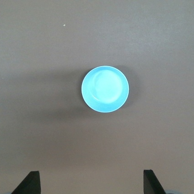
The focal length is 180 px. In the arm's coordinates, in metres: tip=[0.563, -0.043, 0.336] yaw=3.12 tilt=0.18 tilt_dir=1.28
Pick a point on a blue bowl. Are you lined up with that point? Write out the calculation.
Blue bowl: at (105, 89)
Going straight down, the gripper lands at: (104, 95)
Error right in the image: about 0.004 m
Error up in the image: about 0.017 m
Image right, in the arm's axes = (cos(yaw), sin(yaw)) = (cos(3.12), sin(3.12)) = (-1.000, 0.022)
Image up, in the arm's axes = (-sin(yaw), cos(yaw)) = (-0.022, -1.000)
Move = error right * image right + error up * image up = 0.004 * (-1.000, 0.022) + 0.017 * (-0.022, -1.000) = (-0.004, -0.017) m
New position = tip + move = (0.563, -0.043) + (-0.004, -0.017) = (0.559, -0.060) m
Length of the move = sqrt((-0.004)^2 + (-0.017)^2) = 0.017 m
Lined up (within 0.02 m)? 0.017 < 0.02, so yes
